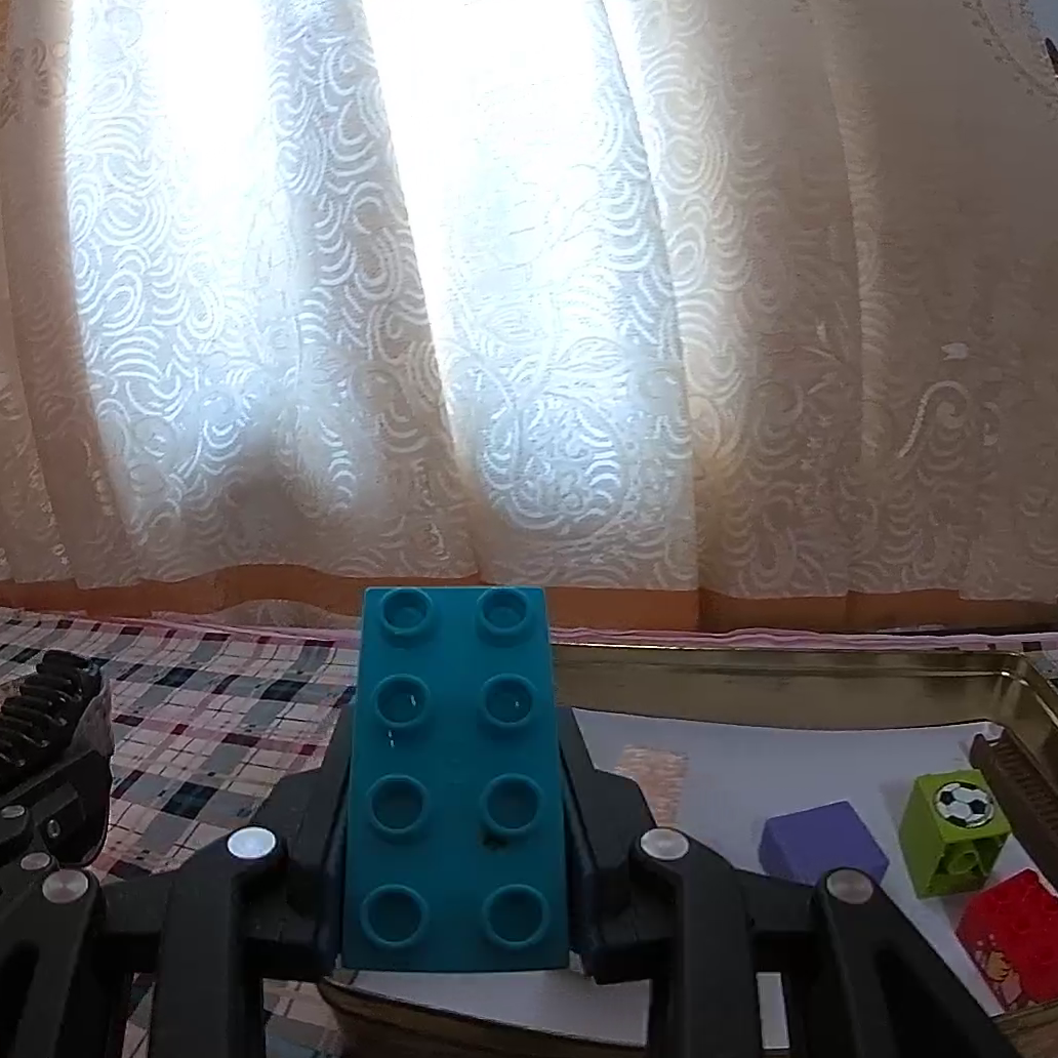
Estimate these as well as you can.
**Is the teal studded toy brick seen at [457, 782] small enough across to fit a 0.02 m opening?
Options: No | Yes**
No

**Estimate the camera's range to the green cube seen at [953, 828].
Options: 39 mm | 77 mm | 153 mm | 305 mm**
153 mm

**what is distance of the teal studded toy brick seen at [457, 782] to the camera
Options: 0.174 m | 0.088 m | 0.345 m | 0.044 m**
0.088 m

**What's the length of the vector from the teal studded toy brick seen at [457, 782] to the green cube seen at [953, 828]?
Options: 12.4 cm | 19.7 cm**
19.7 cm

